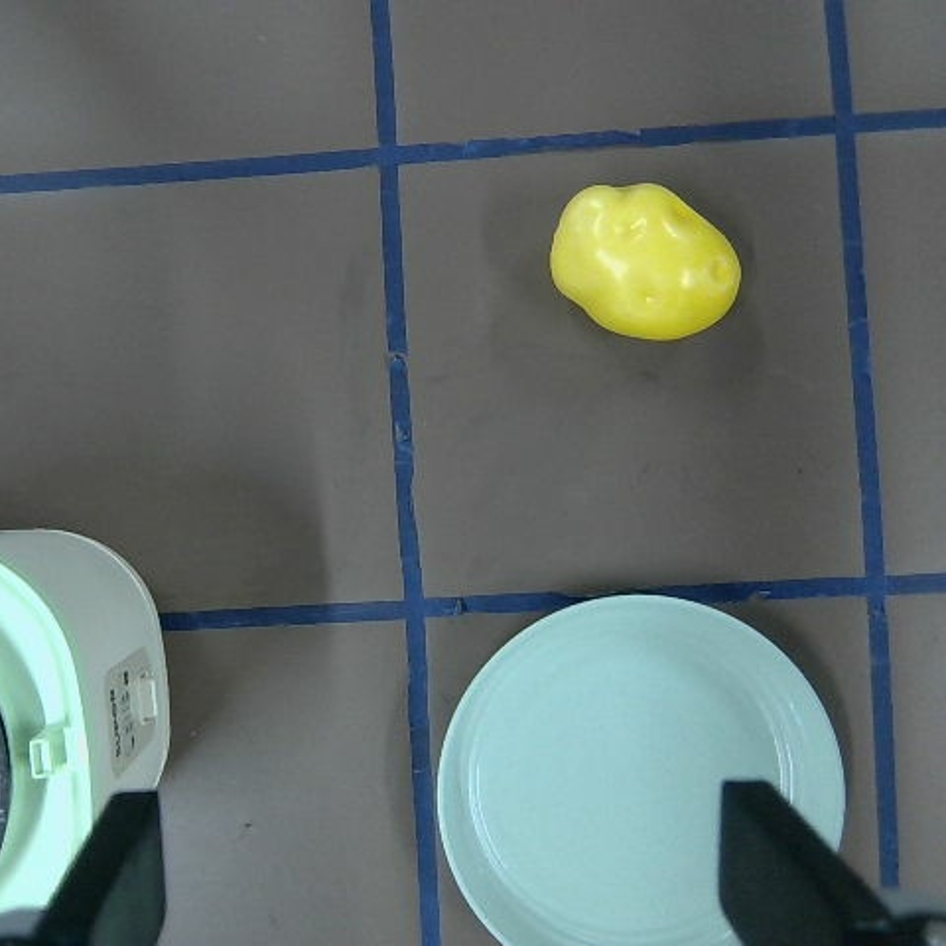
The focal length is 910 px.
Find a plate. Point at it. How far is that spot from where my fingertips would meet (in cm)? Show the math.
Where the fingertips would meet: at (436, 809), depth ~ 16.0 cm
Plate: at (637, 769), depth ~ 46.7 cm
Ahead = object depth - fingertip depth = 46.7 - 16.0 = 30.7 cm
Right of the fingertips ~ 12.4 cm
Down from the fingertips ~ 9.5 cm
Straight-line distance = sqrt(ahead**2 + right**2 + down**2) = sqrt(30.7**2 + 12.4**2 + 9.5**2) = 34.4 cm
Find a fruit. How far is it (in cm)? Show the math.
Pixel: (645, 263)
Edge pixels: (567, 202), (717, 324)
Size in pixels = sqrt((717 - 567)**2 + (324 - 202)**2) = 193 px
Physical size ~ 9.4 cm
Distance from the camera = focal length * physical size / size in pixels = 910 * 9.4 / 193 = 44.3 cm
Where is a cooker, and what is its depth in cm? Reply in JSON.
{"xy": [79, 613], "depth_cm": 35.4}
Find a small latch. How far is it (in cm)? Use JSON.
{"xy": [42, 751], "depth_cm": 30.8}
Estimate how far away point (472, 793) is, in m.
0.463
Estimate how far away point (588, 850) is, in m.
0.468
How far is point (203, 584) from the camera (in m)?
0.483
